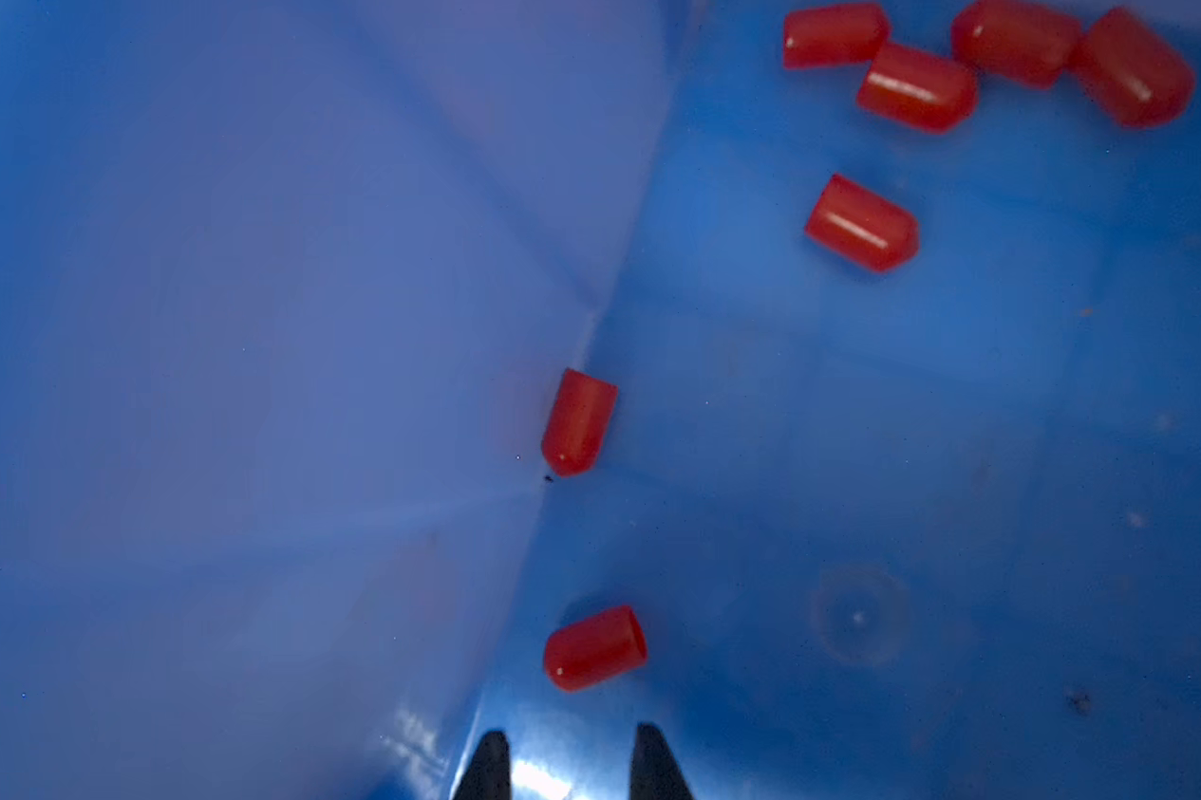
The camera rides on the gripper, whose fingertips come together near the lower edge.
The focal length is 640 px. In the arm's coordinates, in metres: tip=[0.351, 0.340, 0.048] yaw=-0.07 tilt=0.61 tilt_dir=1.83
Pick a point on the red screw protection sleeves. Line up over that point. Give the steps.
Red screw protection sleeves: pixel (597, 648)
Where the gripper would land: (615, 693)
Error right in the image ≈ -0.003 m
Error up in the image ≈ 0.010 m
Image right, in the arm's axes = (cos(yaw), sin(yaw)) = (cos(-0.07), sin(-0.07)) = (0.998, -0.070)
Image up, in the arm's axes = (-sin(yaw), cos(yaw)) = (0.070, 0.998)
Move = error right · image right + error up · image up = -0.003 · (0.998, -0.070) + 0.010 · (0.070, 0.998) = (-0.002, 0.010) m
Target = tip + move = (0.351, 0.340) + (-0.002, 0.010) = (0.349, 0.350) m
Length of the move = √((-0.002)² + 0.010²) = 0.010 m
Lined up to begin with (within 0.02 m)? 0.010 < 0.02, so yes
